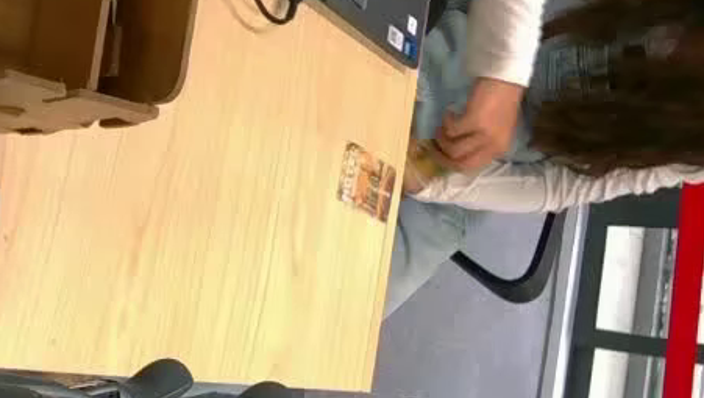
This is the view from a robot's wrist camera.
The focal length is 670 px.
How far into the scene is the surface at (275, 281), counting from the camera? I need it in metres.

Approximately 0.523 metres

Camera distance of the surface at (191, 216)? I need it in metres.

Approximately 0.454 metres

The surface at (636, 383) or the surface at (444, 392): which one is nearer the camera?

The surface at (444, 392)

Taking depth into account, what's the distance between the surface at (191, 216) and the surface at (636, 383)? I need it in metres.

Approximately 3.582 metres

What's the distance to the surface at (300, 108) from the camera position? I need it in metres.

Approximately 0.542 metres

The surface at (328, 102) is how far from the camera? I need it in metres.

Approximately 0.572 metres

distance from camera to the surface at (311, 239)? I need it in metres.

Approximately 0.558 metres

